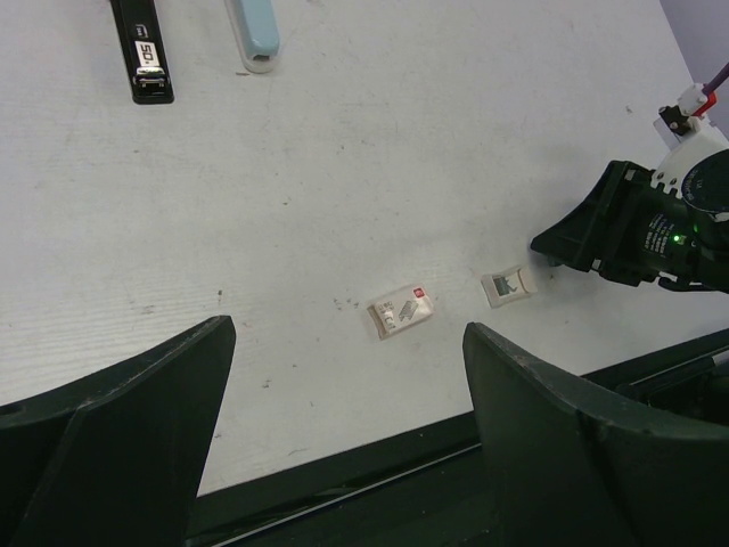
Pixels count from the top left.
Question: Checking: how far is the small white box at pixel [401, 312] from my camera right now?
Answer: about 15.2 in

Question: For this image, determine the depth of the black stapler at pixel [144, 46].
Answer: about 13.6 in

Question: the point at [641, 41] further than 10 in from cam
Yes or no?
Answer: yes

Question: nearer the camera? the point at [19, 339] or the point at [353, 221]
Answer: the point at [19, 339]

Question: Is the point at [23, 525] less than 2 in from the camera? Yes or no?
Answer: no

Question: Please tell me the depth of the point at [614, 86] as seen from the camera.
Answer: about 24.2 in

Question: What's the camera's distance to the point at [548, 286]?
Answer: about 18.7 in

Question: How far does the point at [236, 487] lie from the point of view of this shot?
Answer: about 12.7 in

